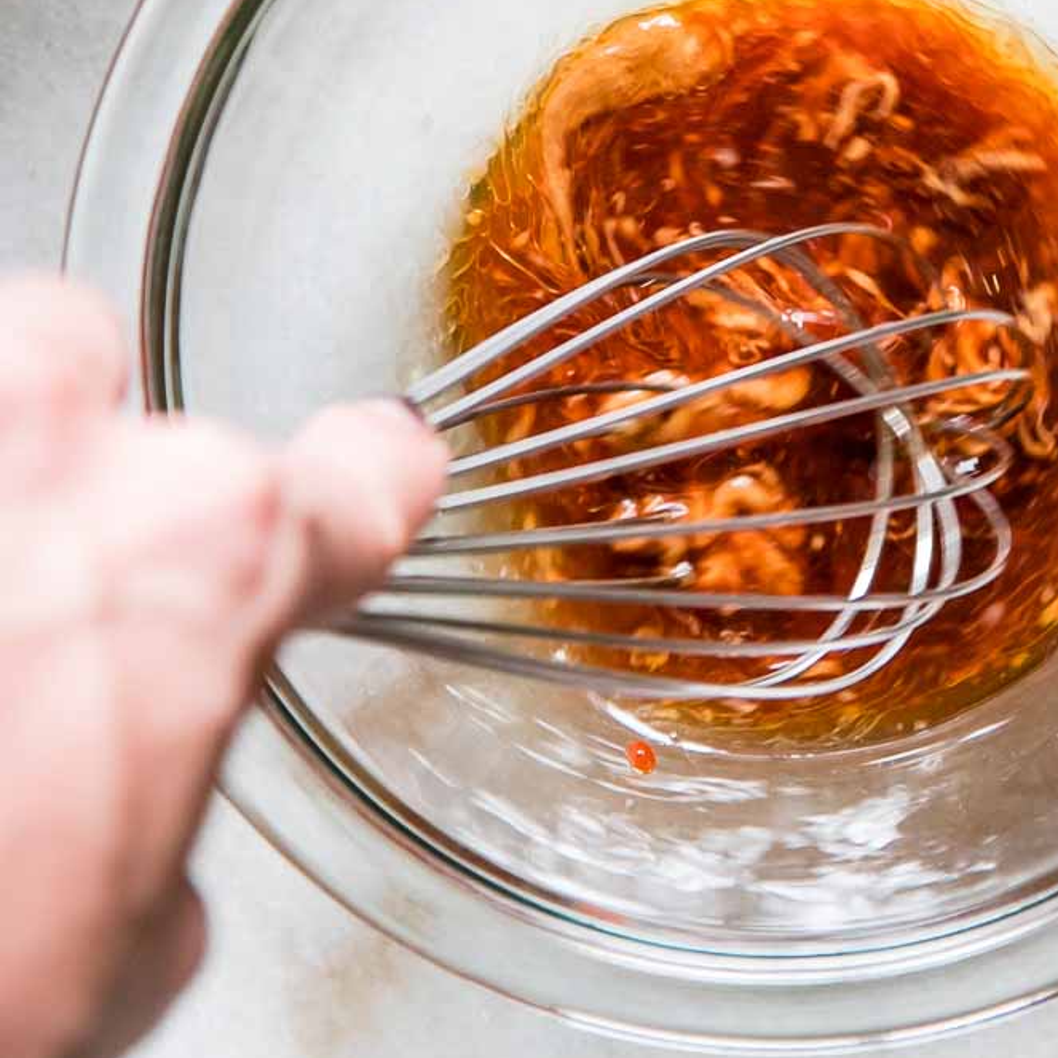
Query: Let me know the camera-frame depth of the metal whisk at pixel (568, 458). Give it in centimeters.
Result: 46
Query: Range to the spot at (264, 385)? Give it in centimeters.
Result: 45
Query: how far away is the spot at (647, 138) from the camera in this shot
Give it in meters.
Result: 0.47
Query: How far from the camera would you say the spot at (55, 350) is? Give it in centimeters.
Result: 31
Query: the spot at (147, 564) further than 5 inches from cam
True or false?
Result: True
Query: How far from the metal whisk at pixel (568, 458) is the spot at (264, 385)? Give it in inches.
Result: 2
